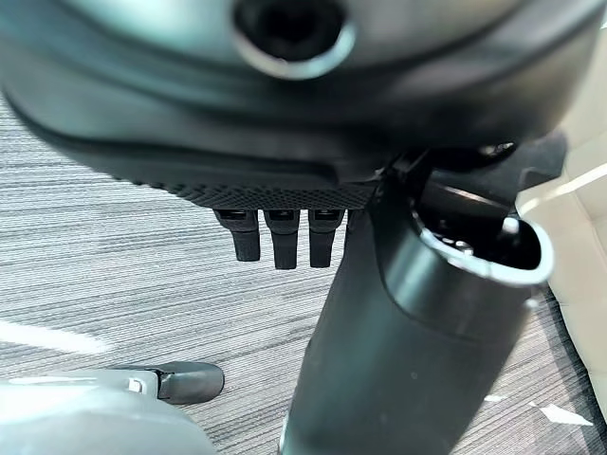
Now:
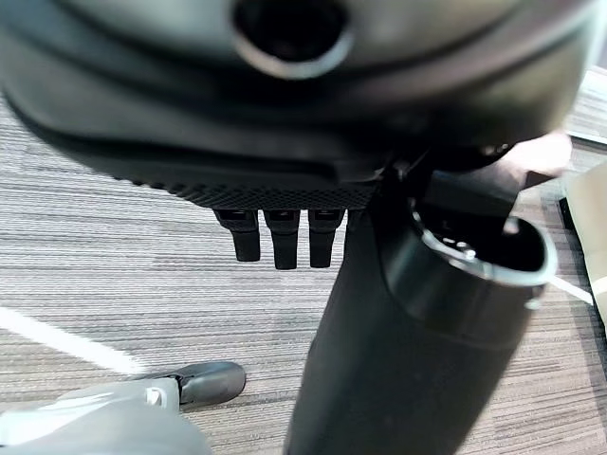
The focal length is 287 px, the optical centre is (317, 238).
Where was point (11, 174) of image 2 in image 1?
out of view
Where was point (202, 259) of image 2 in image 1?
[149, 233]
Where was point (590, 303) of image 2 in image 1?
hidden
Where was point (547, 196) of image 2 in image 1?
hidden
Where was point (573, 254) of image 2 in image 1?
hidden
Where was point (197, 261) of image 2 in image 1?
[144, 236]
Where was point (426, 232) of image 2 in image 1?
on the gripper
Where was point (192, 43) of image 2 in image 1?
on the gripper
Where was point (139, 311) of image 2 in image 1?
[93, 293]
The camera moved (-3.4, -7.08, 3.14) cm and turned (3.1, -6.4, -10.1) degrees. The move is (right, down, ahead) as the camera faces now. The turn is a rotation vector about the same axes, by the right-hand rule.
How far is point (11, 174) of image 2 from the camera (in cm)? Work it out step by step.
In image 1: out of view, so can't triangulate
Estimated depth ≈ 52.3 cm
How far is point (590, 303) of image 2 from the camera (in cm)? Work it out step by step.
In image 1: hidden, so can't triangulate
Estimated depth ≈ 76.3 cm
